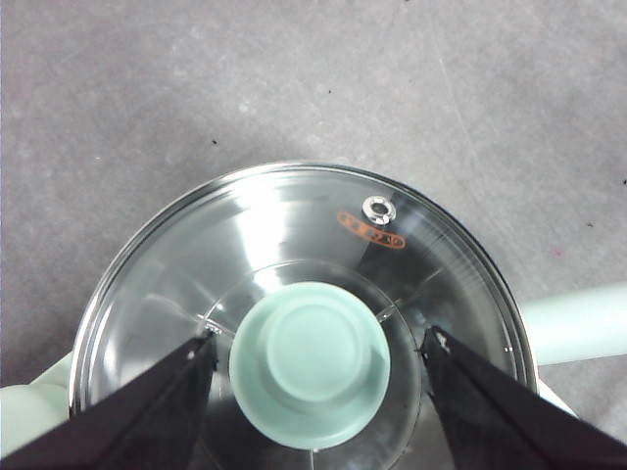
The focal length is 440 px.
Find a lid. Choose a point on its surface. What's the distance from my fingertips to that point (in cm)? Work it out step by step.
Where the fingertips would meet: pixel (324, 342), depth: about 12.3 cm
Lid: pixel (260, 230), depth: about 17.5 cm
Forward = object depth - fingertip depth = 17.5 - 12.3 = 5.2 cm
Right of the fingertips: about -2.5 cm
Down from the fingertips: about -3.2 cm
Straight-line distance = sqrt(forward^2 + right^2 + down^2) = sqrt(5.2^2 + (-2.5)^2 + (-3.2)^2) = 6.6 cm
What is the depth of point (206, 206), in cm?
16.8
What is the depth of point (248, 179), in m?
0.170
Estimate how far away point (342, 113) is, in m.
0.365
